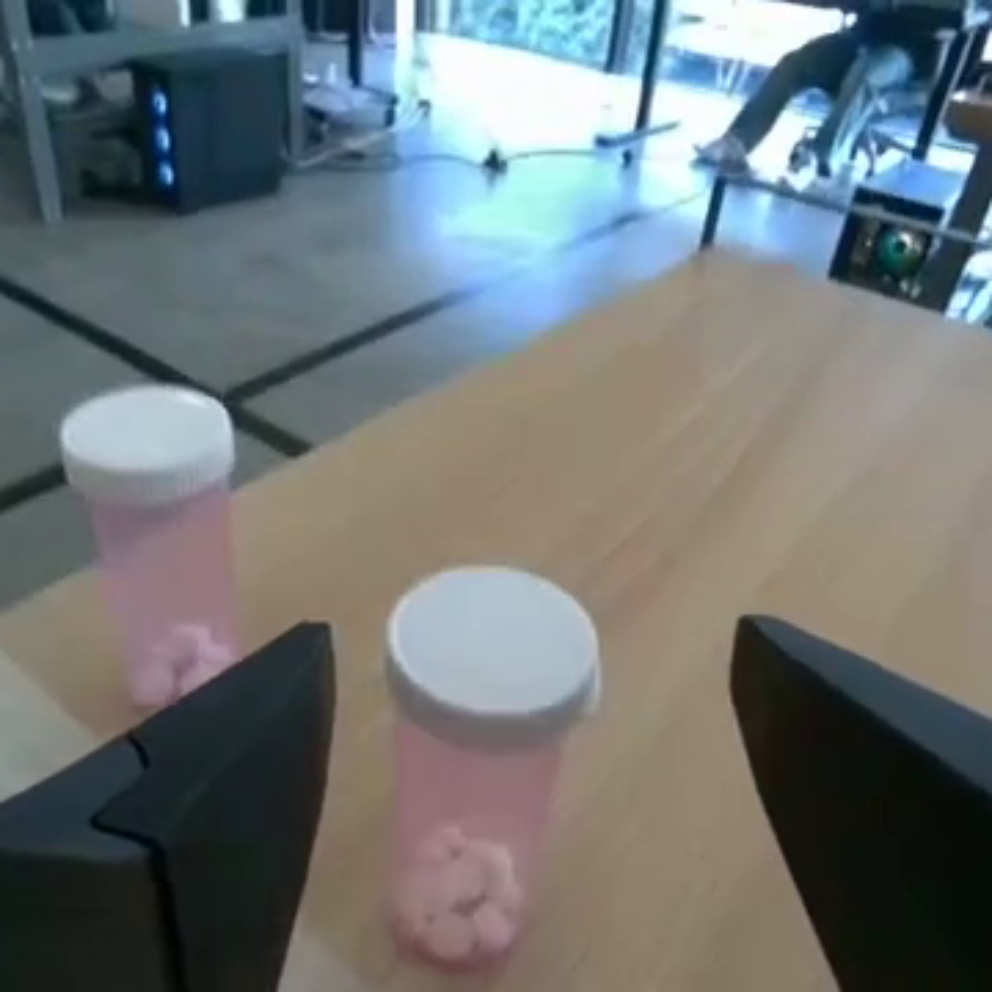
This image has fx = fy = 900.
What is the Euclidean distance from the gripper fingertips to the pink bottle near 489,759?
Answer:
0.013 m
